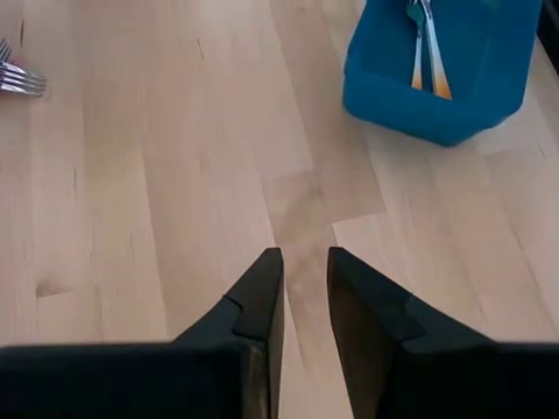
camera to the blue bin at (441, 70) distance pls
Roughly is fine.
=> Approx. 0.33 m
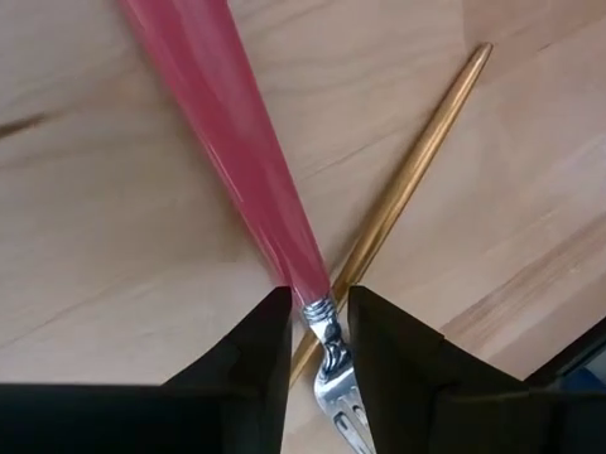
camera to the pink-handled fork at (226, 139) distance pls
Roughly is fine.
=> Approx. 0.09 m
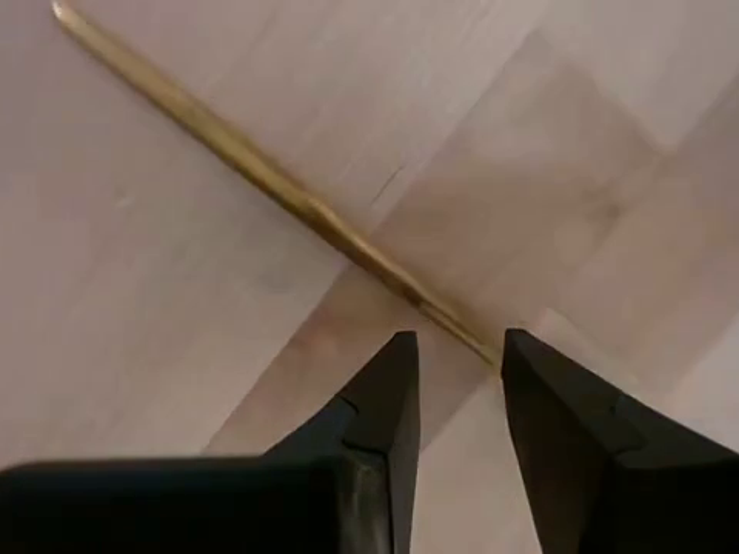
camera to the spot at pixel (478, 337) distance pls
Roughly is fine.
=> Approx. 0.13 m
